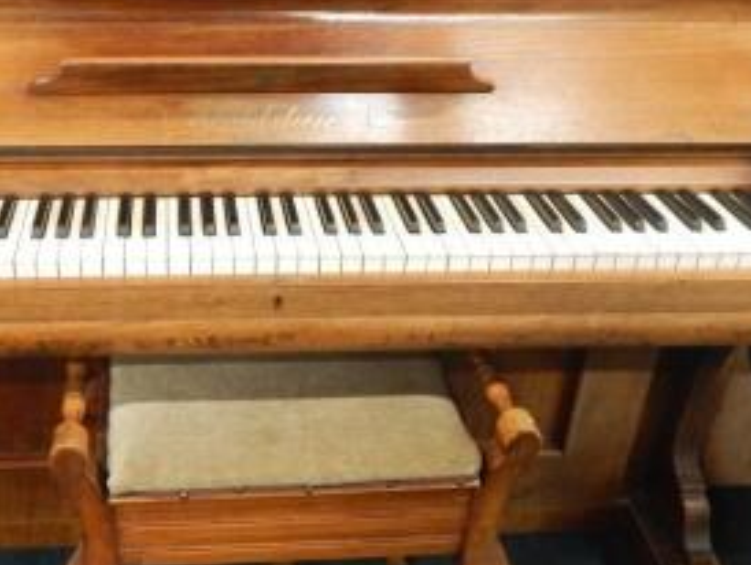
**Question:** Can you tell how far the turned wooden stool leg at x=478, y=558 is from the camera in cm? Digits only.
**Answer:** 152

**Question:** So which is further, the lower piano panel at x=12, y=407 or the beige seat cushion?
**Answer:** lower piano panel

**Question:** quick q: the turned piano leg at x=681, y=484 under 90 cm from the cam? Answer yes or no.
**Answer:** No

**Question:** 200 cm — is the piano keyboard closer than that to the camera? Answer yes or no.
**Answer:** Yes

